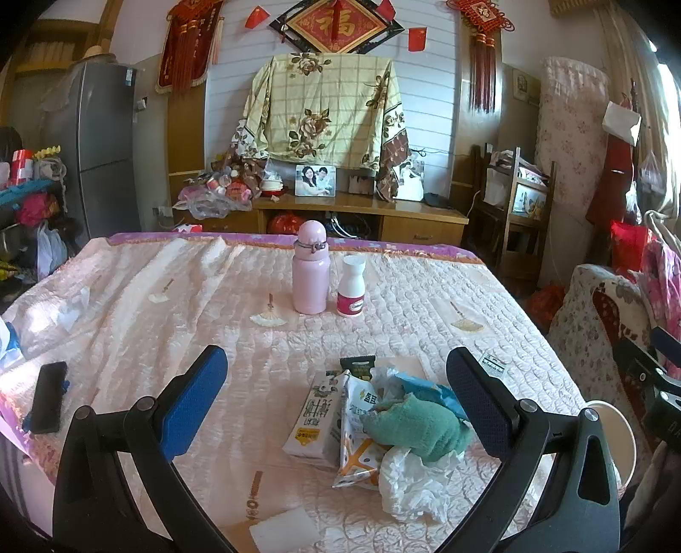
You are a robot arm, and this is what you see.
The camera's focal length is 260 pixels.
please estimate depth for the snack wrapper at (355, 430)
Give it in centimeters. around 22.4 cm
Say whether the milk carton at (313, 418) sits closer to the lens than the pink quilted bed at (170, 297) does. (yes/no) yes
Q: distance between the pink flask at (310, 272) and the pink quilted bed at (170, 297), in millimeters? around 325 mm
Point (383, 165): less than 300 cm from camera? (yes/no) yes
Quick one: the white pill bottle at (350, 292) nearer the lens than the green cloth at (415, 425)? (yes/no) no
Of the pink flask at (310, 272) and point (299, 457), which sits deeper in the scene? the pink flask at (310, 272)
